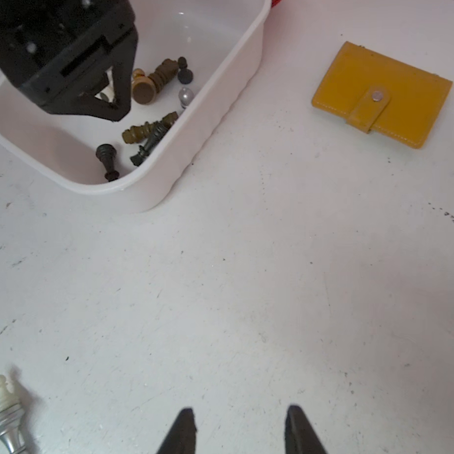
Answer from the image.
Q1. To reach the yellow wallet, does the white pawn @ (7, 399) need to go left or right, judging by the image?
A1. right

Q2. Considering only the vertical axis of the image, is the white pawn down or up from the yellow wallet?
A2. down

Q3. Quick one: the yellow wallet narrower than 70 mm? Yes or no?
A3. No

